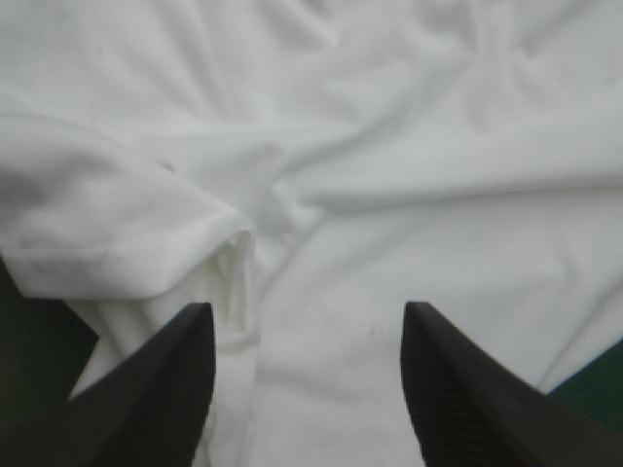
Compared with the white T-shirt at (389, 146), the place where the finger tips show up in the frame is lower.
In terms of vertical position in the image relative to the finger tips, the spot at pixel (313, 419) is further down.
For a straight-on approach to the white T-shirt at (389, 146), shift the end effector 4.0 centimeters to the right and 1.6 centimeters up.
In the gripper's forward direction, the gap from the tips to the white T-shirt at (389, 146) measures 13.4 centimeters.
